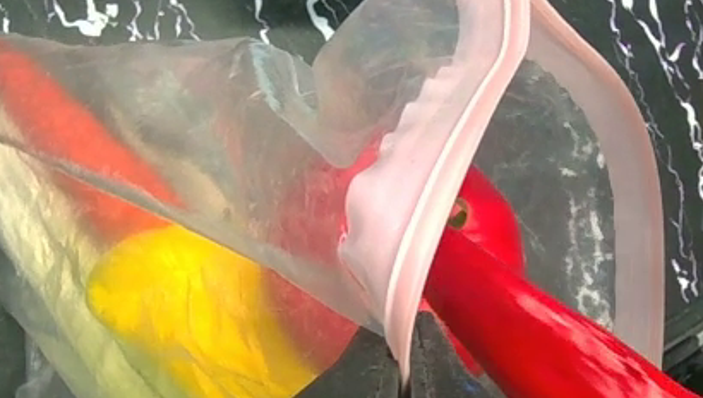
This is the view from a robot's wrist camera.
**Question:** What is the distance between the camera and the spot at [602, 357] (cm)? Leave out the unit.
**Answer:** 13.3

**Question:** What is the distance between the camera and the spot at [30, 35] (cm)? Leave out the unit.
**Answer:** 40.9

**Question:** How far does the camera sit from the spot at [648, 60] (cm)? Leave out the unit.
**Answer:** 57.7

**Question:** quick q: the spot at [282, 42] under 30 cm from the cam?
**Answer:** no

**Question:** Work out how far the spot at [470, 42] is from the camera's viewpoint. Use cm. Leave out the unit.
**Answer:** 14.1

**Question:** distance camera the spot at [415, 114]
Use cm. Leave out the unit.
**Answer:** 13.8

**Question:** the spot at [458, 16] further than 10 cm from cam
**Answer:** yes

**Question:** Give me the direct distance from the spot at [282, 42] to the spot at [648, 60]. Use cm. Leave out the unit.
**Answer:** 30.1

